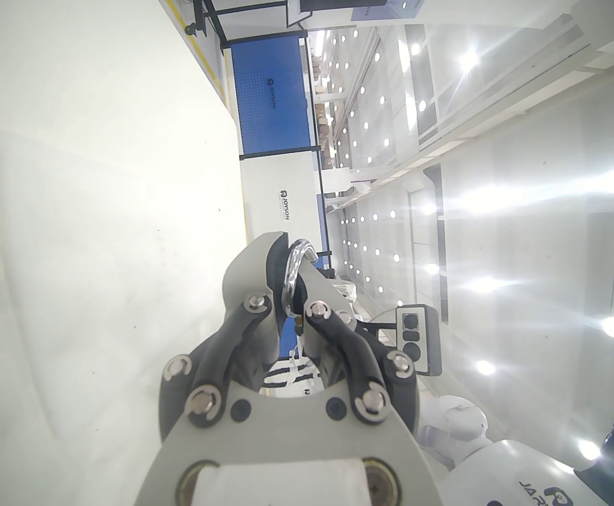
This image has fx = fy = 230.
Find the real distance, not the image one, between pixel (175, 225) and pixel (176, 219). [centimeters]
Close to 1.1 centimeters.
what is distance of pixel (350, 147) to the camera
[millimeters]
Depth: 6995 millimeters.
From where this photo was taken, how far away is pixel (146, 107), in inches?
Around 10.3 inches.
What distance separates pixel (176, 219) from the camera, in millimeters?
Looks like 314 millimeters.
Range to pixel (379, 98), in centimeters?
Pixel (379, 98) sits about 518.2 centimeters away.
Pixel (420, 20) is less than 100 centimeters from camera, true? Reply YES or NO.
NO
